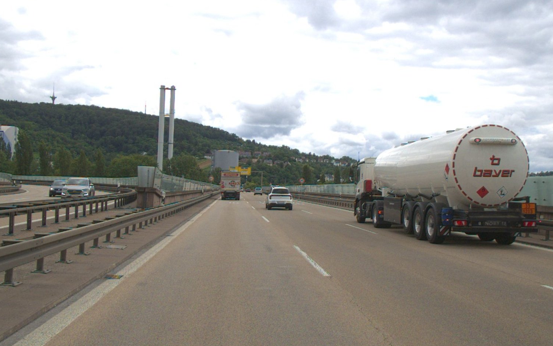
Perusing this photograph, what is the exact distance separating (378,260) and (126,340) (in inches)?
319

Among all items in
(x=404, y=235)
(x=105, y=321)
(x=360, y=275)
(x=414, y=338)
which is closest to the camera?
(x=414, y=338)

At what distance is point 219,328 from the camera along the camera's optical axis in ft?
21.6

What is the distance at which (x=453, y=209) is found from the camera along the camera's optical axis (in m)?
17.0

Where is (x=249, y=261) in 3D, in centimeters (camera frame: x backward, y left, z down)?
(-1260, 56, 179)

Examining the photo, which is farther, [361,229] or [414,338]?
[361,229]

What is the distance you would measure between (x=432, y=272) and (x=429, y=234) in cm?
758

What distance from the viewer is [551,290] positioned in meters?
9.52

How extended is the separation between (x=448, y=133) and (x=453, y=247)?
413 centimetres

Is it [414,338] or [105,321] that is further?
[105,321]

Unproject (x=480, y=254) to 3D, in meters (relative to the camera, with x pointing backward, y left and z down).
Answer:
(-15.11, -5.12, 1.95)

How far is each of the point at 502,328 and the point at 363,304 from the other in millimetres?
1845

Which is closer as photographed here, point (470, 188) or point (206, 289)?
point (206, 289)

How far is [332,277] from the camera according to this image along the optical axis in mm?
10483

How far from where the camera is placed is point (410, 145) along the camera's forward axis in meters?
22.6

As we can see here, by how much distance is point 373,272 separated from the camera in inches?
435

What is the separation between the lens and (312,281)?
33.0 feet

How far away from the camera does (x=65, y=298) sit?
7912 mm

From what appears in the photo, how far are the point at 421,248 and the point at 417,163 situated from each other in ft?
15.7

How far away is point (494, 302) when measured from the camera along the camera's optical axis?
8.38 m

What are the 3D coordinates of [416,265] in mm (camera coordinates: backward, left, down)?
(-12259, -2861, 1817)

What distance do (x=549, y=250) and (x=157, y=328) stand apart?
13236 mm

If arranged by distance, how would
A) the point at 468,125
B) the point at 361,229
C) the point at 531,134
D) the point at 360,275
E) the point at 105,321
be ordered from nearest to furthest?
1. the point at 105,321
2. the point at 360,275
3. the point at 531,134
4. the point at 468,125
5. the point at 361,229
